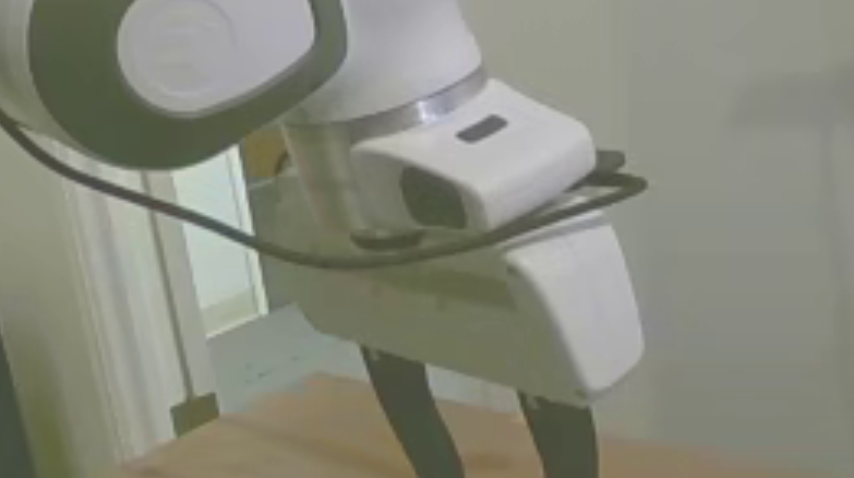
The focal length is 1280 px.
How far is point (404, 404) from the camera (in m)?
0.612
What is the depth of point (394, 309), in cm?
56.6
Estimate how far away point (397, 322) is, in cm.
56.9
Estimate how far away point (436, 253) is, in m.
0.524
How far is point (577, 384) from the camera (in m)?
0.493
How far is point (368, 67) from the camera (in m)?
0.486
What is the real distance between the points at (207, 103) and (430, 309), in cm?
15.0
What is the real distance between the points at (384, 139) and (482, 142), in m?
0.038
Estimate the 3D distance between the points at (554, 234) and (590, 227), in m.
0.017
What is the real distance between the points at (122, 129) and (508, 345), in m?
0.174
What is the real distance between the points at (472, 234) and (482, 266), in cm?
2.7
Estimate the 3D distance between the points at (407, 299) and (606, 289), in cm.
10.4
